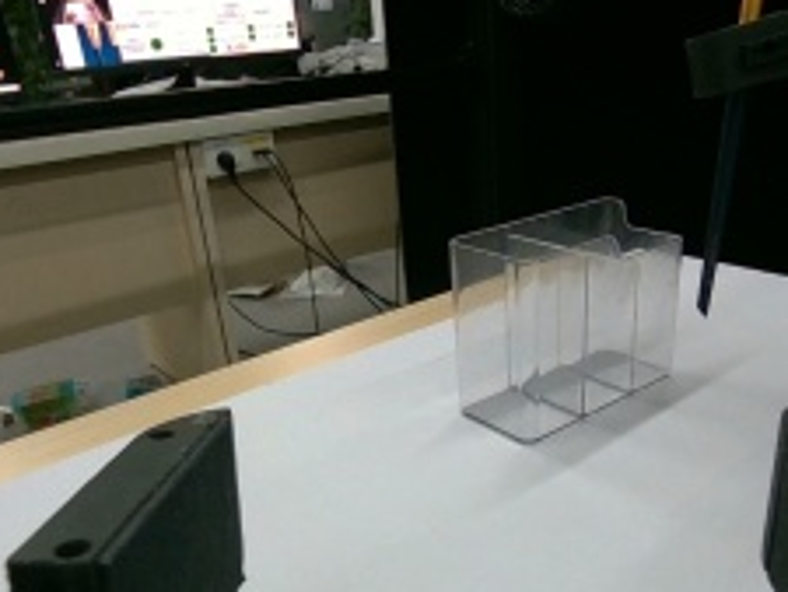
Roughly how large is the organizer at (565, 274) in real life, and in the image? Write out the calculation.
True size ≈ 12.9 cm
Edges: (564, 209), (575, 423)
Size in the image = √((575 − 564)² + (423 − 209)²) = 214 px
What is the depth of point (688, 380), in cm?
46.1
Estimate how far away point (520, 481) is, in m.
0.371
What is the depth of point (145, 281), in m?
1.600
